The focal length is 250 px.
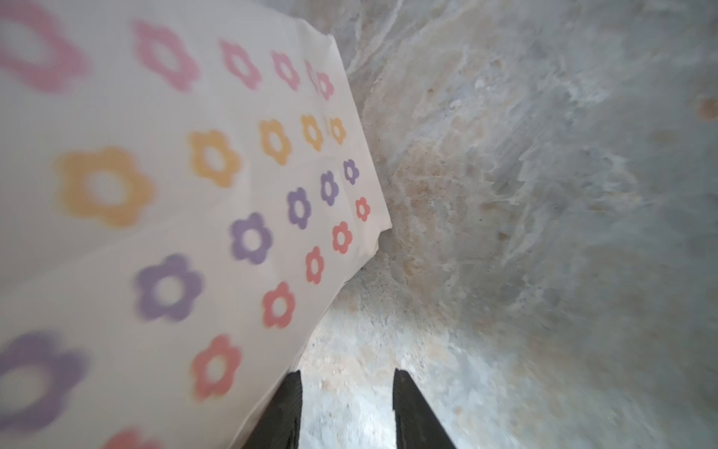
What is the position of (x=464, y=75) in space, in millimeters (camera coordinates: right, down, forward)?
(76, -99, 160)

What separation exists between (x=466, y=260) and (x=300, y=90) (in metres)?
0.12

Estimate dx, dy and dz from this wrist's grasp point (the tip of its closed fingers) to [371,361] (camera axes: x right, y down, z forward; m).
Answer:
(0.018, 0.026, 0.077)

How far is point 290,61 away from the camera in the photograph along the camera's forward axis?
0.10m

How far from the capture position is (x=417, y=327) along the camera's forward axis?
6.20 inches

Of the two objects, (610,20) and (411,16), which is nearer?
(610,20)

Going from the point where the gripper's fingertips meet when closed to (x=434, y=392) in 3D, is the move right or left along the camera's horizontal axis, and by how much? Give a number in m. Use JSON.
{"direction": "right", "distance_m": 0.053}

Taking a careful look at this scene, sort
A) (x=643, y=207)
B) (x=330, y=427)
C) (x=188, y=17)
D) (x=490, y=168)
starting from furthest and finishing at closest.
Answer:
(x=330, y=427)
(x=490, y=168)
(x=643, y=207)
(x=188, y=17)

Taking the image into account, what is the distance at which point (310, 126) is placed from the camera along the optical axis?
4.20 inches

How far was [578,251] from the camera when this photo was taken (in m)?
0.12

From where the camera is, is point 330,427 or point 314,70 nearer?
point 314,70

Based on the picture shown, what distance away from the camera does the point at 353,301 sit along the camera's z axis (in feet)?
0.60

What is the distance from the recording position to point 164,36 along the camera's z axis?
0.210ft

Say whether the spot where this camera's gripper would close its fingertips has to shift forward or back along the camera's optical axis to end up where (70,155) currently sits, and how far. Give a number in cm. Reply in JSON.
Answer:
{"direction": "back", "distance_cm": 4.5}

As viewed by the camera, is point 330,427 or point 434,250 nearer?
point 434,250

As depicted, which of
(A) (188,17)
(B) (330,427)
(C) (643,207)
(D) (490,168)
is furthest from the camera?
(B) (330,427)

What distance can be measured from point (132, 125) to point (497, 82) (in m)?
0.18

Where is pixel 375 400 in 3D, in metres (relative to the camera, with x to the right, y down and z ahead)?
(0.020, 0.099, 0.167)

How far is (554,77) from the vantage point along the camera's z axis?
134mm

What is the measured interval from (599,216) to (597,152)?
0.096ft

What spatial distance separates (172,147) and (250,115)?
28 mm

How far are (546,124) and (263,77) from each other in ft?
0.47

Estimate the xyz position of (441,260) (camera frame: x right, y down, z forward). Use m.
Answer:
(0.059, 0.011, 0.155)

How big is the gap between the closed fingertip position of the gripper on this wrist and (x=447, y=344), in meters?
0.08

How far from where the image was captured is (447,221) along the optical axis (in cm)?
15.5

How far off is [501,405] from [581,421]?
0.03 metres

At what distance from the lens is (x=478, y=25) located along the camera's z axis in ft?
0.52
